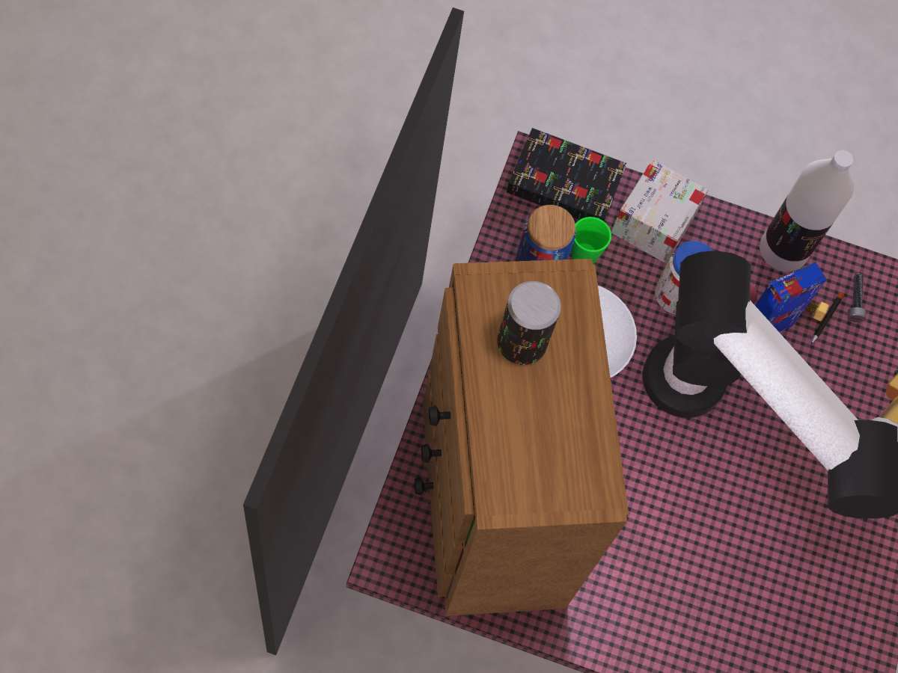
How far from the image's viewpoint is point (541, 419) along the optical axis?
5.994ft

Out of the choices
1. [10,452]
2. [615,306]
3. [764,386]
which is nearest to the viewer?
[764,386]

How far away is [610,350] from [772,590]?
1.538 feet

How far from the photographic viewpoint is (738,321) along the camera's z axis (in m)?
2.056

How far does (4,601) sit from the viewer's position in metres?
2.895

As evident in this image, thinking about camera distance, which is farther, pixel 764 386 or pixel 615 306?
pixel 615 306

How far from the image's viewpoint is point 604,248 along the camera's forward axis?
2393 millimetres

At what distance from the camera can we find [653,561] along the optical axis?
2.261 meters

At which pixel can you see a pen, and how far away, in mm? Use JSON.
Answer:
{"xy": [828, 316], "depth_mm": 2453}

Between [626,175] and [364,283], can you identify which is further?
[626,175]

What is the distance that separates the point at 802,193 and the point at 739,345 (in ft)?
1.177

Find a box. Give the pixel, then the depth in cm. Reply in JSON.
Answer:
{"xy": [790, 296], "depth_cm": 226.6}

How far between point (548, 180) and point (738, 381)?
0.476 m

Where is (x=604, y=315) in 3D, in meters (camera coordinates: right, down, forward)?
(0.262, -0.036, 2.409)

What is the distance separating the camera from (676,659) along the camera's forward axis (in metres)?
2.202

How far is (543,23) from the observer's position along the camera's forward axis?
3581 mm

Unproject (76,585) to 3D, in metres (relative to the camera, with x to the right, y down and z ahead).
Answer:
(-0.762, 0.511, 2.920)

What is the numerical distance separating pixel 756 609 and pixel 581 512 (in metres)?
0.600

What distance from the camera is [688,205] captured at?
2.432 metres
